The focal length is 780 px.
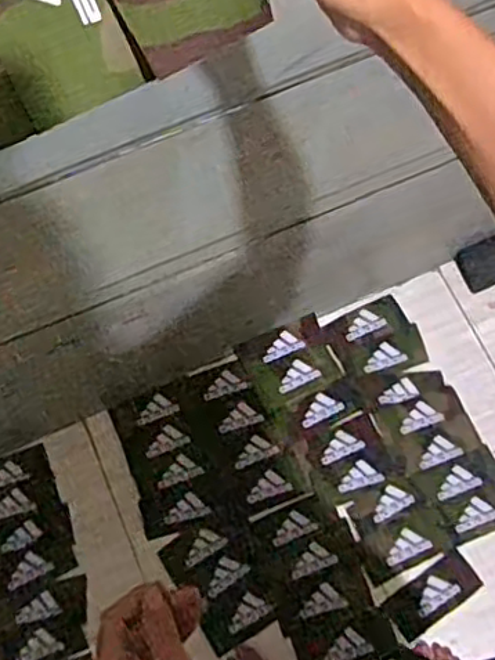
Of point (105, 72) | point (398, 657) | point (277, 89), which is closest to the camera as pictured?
point (105, 72)

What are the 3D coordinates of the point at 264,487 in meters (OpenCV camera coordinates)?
(0.033, 0.306, 1.528)

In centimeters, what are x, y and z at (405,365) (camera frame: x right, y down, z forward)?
(31.9, 7.2, 158.6)

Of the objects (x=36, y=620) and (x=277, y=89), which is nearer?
(x=277, y=89)

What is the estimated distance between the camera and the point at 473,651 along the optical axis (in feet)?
4.823

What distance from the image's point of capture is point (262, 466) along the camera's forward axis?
153.4cm

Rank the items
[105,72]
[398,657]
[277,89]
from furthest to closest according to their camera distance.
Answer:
[398,657]
[277,89]
[105,72]

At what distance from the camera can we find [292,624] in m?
1.473

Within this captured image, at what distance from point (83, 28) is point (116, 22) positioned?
0.062 ft

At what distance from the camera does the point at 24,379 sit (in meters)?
1.510

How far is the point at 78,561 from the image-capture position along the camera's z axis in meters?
1.527

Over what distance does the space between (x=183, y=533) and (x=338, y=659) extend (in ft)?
1.193

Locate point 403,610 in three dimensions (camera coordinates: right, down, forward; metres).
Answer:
(0.289, 0.521, 1.476)

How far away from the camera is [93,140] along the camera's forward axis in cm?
76.1

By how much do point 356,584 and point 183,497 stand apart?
36.5cm

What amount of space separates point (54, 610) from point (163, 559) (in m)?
0.232

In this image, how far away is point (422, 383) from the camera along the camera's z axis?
158.2 centimetres

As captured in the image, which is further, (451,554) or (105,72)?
(451,554)

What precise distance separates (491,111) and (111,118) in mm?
451

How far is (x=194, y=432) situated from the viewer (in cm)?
153.9

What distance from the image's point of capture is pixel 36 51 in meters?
0.430

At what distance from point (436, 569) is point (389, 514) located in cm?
13.0
